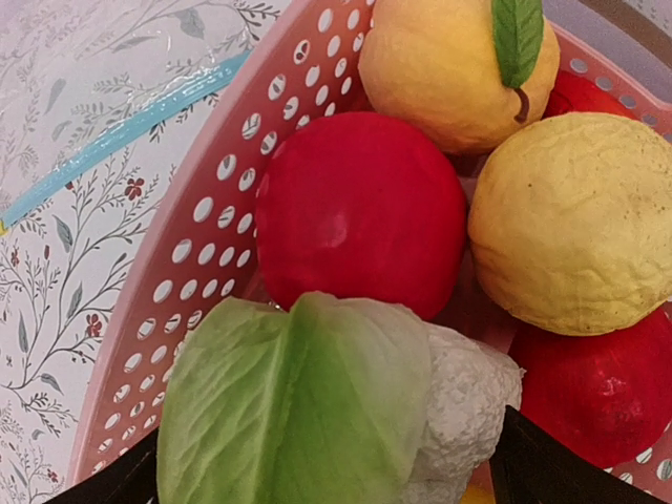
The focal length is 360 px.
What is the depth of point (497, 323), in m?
0.15
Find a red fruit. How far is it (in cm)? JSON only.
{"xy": [362, 202], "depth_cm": 9.7}
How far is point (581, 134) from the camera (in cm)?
8.3
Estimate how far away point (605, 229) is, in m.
0.07
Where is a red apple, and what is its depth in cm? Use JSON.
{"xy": [574, 93], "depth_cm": 11.4}
